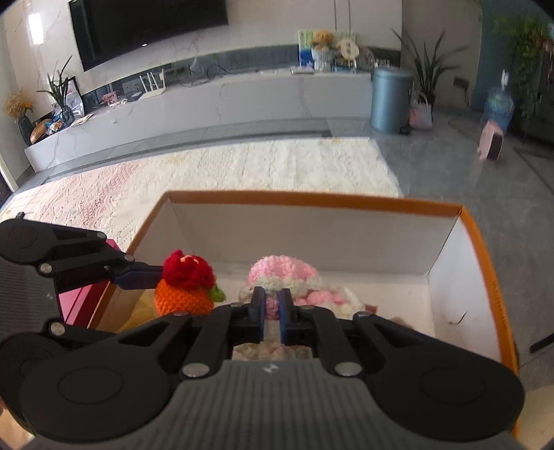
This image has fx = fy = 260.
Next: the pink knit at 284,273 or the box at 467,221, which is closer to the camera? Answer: The nearer one is the pink knit.
